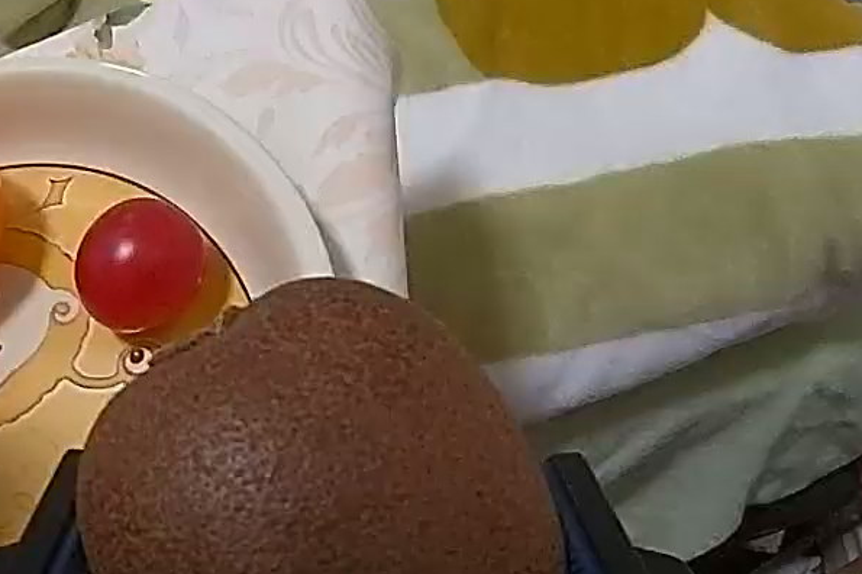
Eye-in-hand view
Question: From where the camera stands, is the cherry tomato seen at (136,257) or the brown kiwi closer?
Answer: The brown kiwi.

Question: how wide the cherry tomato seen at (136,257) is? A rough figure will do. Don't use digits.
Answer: Three centimetres.

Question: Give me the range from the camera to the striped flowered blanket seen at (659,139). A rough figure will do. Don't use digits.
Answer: Thirty-seven centimetres.

